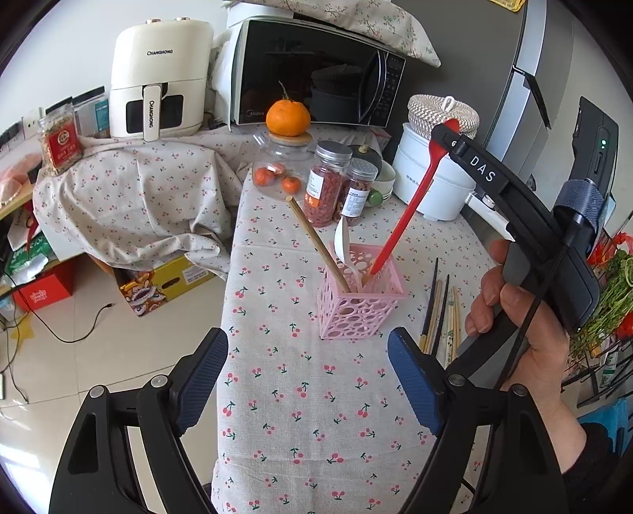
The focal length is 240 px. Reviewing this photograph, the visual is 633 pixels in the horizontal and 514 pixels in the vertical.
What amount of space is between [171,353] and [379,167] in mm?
670

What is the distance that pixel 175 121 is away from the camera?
1.293 ft

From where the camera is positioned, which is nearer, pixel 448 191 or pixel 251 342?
pixel 251 342

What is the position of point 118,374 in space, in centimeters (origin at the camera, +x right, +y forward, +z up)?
(-49.8, 44.0, -28.0)

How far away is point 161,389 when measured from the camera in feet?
0.214

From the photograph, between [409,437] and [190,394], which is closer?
[190,394]

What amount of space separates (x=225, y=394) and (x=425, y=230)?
506 millimetres

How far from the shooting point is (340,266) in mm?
295

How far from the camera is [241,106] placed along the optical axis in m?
0.403

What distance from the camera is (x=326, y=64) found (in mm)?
410

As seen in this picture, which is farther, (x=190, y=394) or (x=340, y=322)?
(x=340, y=322)

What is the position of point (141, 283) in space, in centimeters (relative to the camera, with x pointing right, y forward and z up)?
(-41.6, 49.8, -4.2)

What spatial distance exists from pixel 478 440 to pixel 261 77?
2.383ft

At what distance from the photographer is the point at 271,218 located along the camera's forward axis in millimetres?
431

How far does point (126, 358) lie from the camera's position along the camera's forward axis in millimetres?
474

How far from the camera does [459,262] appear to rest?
45.6 centimetres

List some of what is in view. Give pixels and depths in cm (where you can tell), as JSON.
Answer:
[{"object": "white pot", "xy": [450, 192], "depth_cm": 46.7}, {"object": "glass jar", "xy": [283, 166]}, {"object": "pink basket", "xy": [362, 305], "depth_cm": 24.3}, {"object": "red spoon", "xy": [412, 206]}]

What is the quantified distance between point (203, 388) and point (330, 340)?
0.232m
